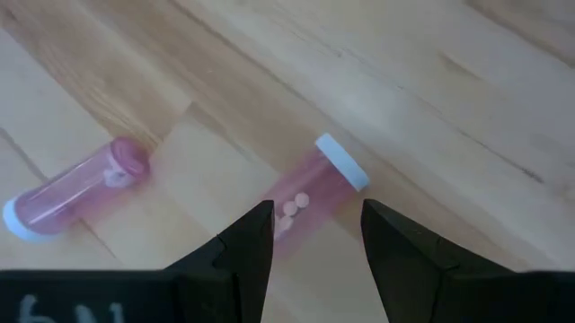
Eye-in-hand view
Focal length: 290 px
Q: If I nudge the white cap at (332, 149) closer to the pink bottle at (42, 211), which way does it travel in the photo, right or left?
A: Left.
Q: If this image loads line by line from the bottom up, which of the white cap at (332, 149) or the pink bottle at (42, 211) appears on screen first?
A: The pink bottle.
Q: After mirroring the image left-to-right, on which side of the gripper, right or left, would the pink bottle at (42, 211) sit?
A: Right.
